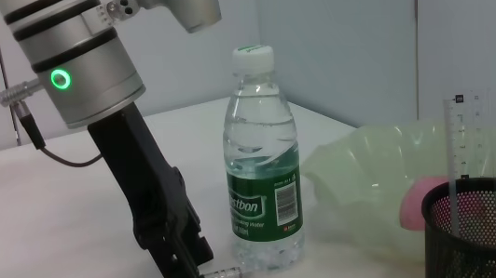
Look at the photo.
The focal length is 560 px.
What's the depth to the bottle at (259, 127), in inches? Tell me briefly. In camera coordinates, the bottle at (259, 127) has a depth of 16.7 inches.
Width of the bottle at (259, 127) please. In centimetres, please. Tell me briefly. From the image, the width of the bottle at (259, 127) is estimated at 5.7 centimetres.
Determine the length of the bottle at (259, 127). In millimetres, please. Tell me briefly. The actual length of the bottle at (259, 127) is close to 179 millimetres.
